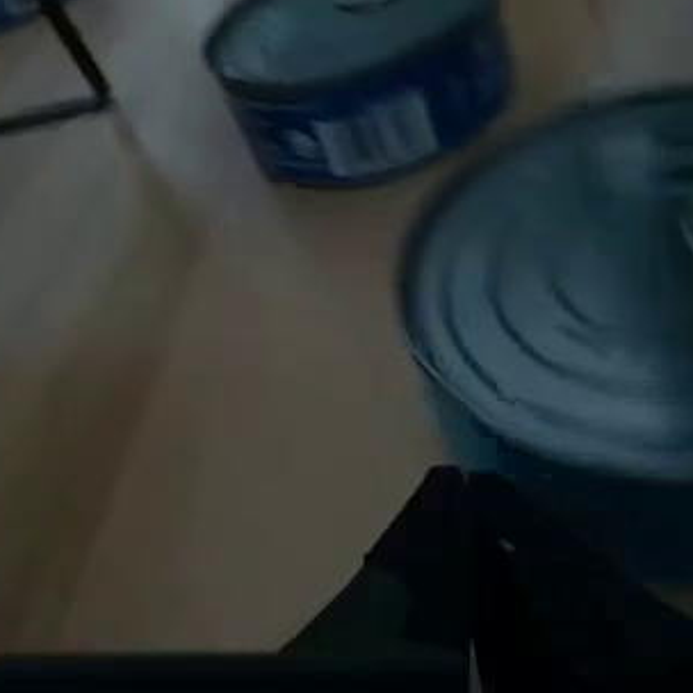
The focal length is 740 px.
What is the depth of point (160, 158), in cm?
24.0
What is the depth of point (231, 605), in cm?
13.0
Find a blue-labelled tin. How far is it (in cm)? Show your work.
Pixel: (356, 51)
Edge pixels: (215, 75), (511, 75)
Span in pixels = 511 - 215 = 296 px
Actual span ~ 7.9 cm
Depth = focal length * actual span / span in pixels = 740 * 7.9 / 296 = 19.8 cm
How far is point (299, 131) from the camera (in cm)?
18.9
